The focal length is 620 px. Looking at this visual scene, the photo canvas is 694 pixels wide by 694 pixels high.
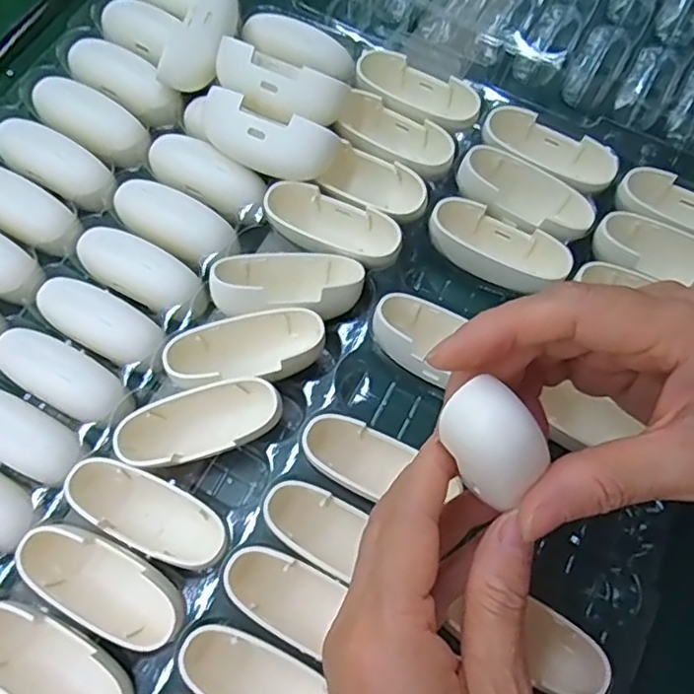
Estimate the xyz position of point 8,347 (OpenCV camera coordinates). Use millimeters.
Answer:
(-155, 0, 282)

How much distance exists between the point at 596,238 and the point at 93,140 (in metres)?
0.266

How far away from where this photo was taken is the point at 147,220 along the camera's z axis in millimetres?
304

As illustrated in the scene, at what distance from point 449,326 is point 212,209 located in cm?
13.1

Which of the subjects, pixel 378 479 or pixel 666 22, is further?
pixel 666 22

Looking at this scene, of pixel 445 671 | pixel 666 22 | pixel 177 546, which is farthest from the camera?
pixel 666 22

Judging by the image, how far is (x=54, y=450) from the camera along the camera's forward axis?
0.261 m

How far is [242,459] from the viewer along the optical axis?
282mm

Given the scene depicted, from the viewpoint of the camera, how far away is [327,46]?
13.21 inches

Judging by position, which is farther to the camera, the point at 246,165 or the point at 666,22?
the point at 666,22

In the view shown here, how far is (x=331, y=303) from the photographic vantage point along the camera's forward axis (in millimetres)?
279

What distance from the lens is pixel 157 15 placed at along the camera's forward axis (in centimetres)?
34.5

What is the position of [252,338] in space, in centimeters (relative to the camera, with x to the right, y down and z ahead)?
(-4.4, -0.4, 29.0)

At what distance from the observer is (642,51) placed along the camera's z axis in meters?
0.368

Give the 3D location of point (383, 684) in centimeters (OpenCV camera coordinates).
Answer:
(1.0, 9.0, 16.4)

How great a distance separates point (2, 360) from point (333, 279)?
0.155 meters

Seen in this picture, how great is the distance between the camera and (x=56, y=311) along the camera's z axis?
11.44 inches

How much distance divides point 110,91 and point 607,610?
0.354 m

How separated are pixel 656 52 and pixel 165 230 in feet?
0.992

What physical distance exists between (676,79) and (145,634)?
1.310 feet

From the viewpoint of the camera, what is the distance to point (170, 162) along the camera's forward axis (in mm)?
314

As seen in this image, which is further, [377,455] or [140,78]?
[140,78]

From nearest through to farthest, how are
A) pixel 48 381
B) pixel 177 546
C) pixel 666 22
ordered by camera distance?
1. pixel 177 546
2. pixel 48 381
3. pixel 666 22
